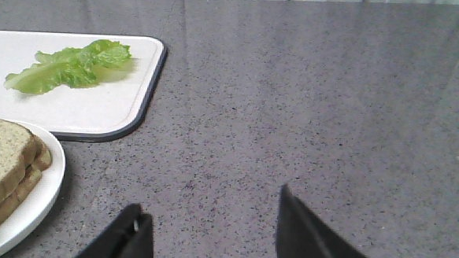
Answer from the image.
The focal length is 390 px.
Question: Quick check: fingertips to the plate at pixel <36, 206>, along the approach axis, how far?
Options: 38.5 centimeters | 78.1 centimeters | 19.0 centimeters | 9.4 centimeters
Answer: 19.0 centimeters

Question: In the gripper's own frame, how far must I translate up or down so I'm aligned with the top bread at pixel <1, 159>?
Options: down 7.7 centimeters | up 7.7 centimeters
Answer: down 7.7 centimeters

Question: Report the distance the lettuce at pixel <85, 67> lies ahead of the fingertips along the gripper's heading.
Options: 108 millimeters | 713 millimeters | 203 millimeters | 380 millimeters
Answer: 380 millimeters

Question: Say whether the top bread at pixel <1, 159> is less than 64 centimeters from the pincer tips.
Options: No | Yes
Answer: Yes

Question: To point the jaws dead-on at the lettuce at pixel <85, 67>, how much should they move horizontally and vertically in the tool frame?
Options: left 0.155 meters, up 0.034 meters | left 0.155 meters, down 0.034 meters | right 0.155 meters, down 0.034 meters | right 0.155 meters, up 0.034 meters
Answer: left 0.155 meters, down 0.034 meters

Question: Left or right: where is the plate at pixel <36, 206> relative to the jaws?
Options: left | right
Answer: left

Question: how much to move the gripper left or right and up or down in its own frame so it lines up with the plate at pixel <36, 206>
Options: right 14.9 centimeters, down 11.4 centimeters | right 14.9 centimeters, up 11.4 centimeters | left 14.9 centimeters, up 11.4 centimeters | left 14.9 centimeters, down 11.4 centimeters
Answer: left 14.9 centimeters, down 11.4 centimeters

